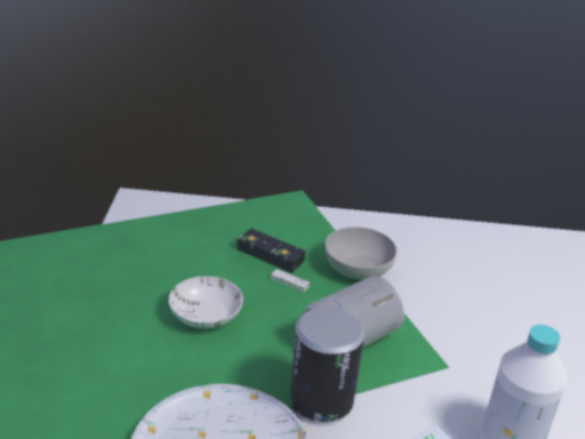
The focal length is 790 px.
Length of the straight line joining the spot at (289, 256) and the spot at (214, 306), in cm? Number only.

13.7

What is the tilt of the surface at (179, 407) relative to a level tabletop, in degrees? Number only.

21

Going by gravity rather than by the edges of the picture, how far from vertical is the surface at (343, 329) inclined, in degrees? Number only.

90

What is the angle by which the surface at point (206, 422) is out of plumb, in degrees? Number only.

90

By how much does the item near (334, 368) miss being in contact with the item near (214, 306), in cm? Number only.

11.7

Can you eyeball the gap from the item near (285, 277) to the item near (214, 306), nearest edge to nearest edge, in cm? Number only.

7.1

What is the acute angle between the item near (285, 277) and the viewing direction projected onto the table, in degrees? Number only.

63

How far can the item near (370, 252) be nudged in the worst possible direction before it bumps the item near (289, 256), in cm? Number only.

2.9

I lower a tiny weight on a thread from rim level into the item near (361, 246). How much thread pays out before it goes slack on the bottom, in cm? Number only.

3.6

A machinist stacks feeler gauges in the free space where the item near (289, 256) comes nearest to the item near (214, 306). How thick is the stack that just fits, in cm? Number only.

9.4

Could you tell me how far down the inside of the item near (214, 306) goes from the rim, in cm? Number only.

2.2

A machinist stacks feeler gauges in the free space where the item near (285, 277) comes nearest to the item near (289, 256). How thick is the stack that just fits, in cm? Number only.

1.3

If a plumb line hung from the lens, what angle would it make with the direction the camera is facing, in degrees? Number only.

57

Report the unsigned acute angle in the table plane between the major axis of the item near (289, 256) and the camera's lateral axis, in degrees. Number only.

32

